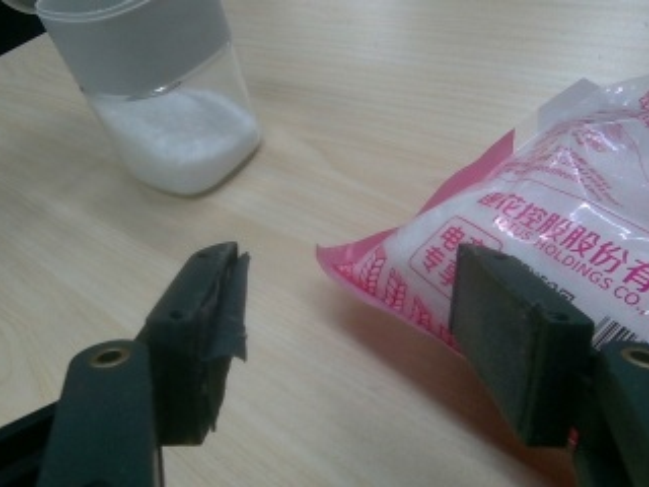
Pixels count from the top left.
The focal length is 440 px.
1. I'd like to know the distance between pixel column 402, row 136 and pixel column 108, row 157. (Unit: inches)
My estimate is 7.9 inches.
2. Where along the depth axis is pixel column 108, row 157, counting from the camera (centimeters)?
30.1 centimeters.
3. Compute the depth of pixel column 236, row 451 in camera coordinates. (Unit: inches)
I'd say 6.1 inches.
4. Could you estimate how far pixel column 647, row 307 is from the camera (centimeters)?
Around 10.9 centimeters.
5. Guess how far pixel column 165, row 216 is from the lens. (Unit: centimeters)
24.9 centimeters, roughly.
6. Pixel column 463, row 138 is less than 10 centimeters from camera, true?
Nope
